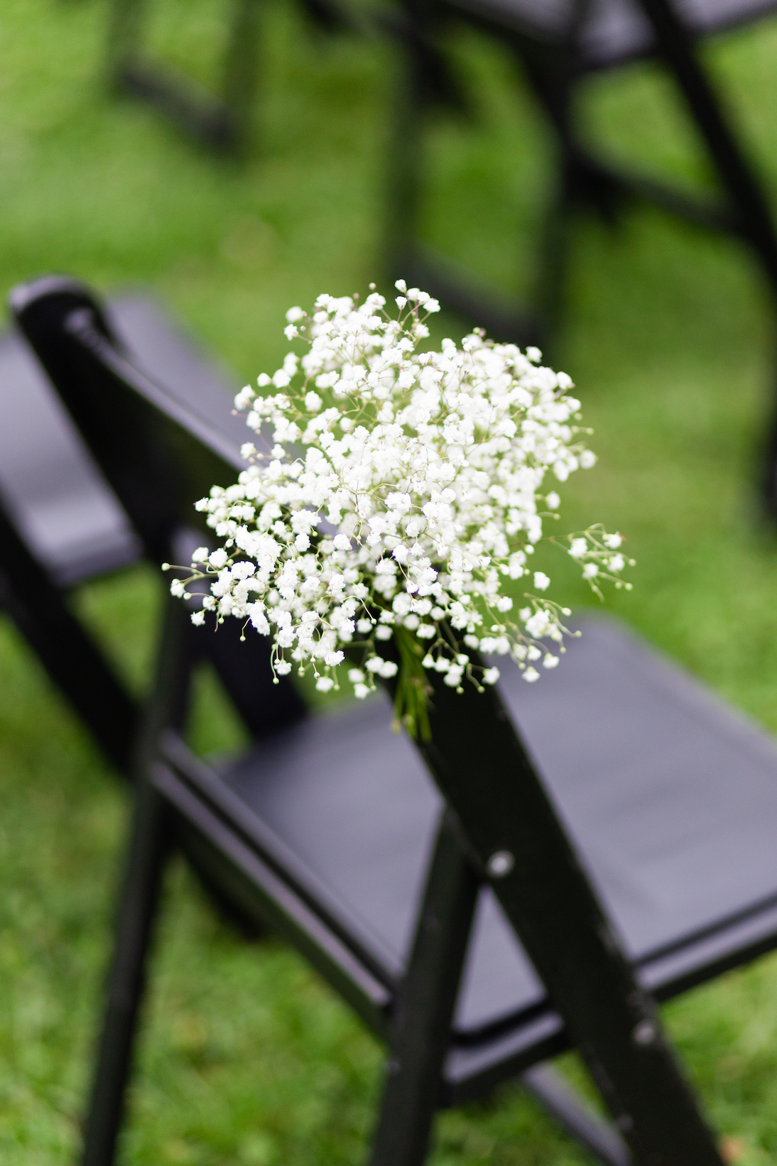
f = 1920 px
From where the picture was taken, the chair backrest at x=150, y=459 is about 3.8 feet away.
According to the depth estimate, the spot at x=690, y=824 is 4.1 feet from the camera.
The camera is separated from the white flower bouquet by 2.8 feet.
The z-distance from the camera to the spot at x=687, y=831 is 4.1 feet.
